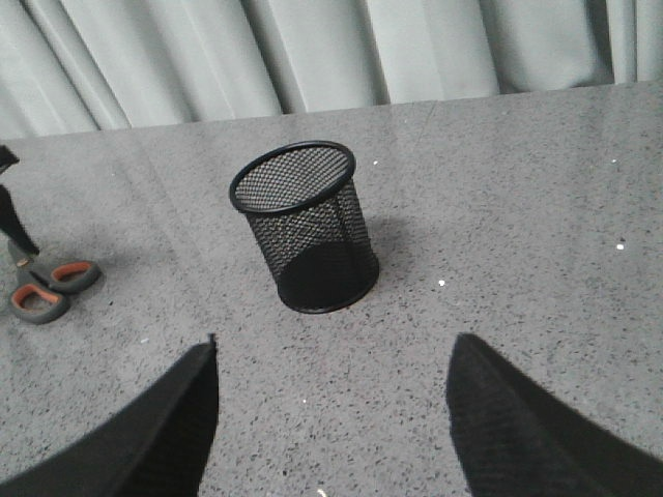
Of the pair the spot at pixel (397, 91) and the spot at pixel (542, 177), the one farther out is the spot at pixel (397, 91).
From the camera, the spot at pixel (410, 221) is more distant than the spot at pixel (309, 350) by 8.8cm.
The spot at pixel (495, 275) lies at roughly 35.7cm from the camera.
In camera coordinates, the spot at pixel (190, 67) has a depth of 72.3cm.
